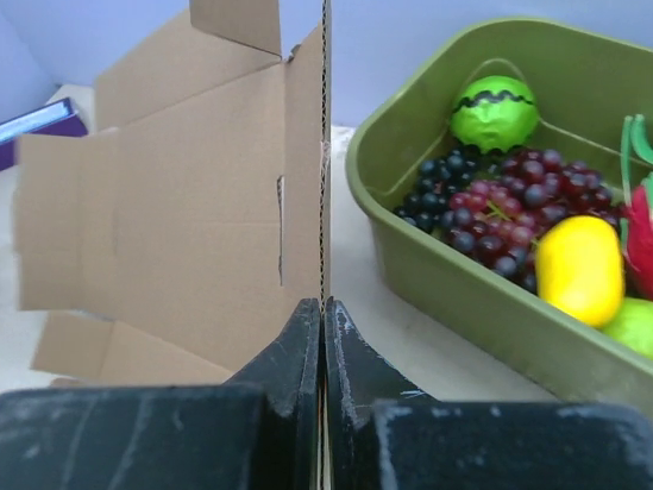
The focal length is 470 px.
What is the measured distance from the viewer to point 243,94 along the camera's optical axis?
259 mm

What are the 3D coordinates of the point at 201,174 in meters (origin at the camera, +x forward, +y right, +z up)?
(0.293, -0.078, 0.044)

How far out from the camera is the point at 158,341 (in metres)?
0.34

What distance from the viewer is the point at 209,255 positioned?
0.29 m

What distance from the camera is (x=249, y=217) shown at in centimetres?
26.0

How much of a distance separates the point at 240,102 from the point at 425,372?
30.1 cm

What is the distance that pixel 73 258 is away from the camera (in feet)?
1.43

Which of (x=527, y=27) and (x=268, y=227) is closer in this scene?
(x=268, y=227)

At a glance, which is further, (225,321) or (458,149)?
(458,149)

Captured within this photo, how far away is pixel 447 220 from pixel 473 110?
0.11m

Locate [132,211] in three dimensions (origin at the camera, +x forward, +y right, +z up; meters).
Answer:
(0.360, -0.150, 0.026)

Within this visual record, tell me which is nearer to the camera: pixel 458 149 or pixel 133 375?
pixel 133 375

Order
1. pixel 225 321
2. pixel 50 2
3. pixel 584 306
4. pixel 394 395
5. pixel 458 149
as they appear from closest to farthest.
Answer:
pixel 394 395
pixel 225 321
pixel 584 306
pixel 458 149
pixel 50 2

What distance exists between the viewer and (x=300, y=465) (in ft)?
0.18

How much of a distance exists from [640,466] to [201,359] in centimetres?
28.9

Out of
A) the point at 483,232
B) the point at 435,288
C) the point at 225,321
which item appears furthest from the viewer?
the point at 483,232

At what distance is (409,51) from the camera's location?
1.702ft

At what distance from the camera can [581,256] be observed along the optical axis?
1.171 feet

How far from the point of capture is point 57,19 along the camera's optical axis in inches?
26.40

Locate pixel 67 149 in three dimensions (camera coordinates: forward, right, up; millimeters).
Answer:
(431, -240, 88)

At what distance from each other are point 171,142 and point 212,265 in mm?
94

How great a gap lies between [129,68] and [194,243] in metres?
0.16

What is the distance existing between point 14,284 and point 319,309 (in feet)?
1.86
